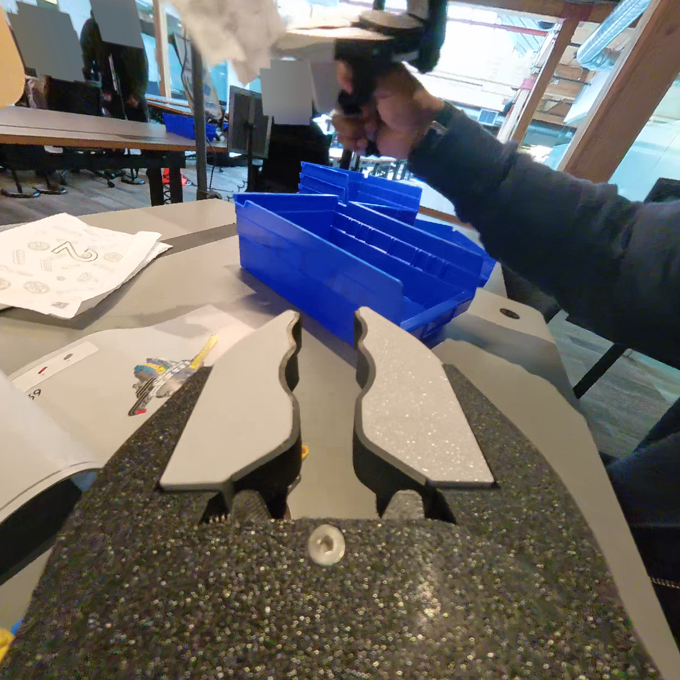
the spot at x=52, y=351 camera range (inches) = 9.9
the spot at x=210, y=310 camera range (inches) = 13.7
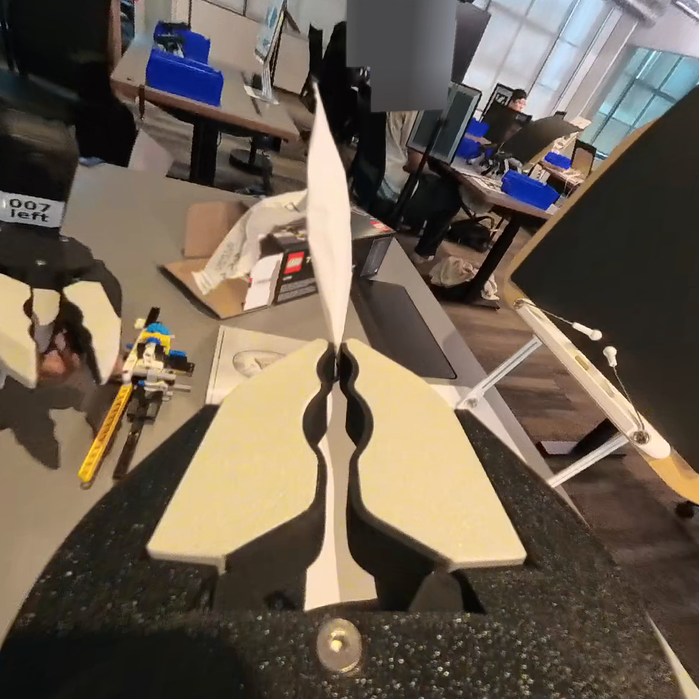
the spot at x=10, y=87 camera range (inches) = 72.1
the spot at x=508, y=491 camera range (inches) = 3.0
